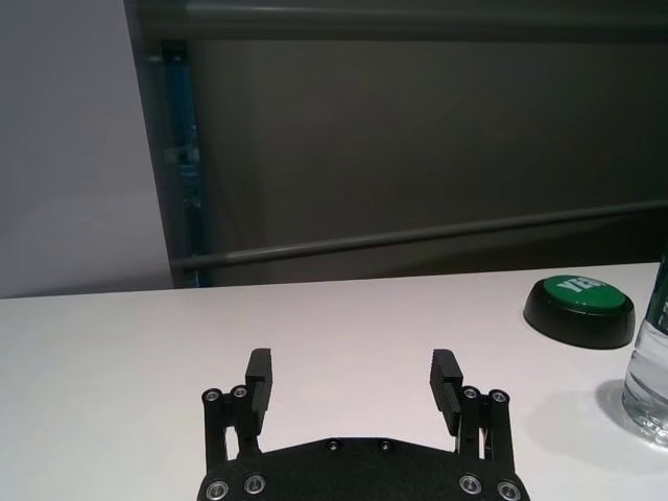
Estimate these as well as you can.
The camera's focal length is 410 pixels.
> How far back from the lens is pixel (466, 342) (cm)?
34.4cm
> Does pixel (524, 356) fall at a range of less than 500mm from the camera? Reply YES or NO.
YES
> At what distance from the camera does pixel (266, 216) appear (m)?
0.810m
